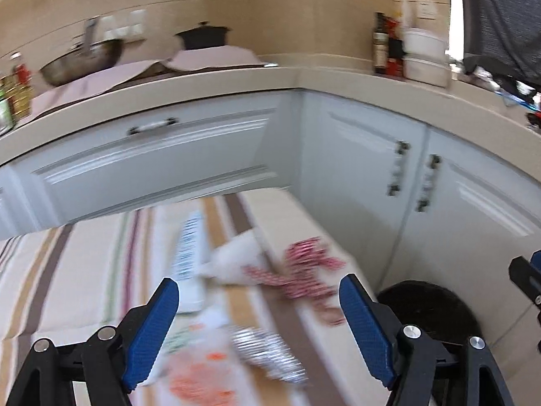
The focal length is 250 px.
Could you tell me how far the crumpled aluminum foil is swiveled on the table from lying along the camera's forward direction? About 55 deg.
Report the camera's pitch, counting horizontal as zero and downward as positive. About 32 deg.
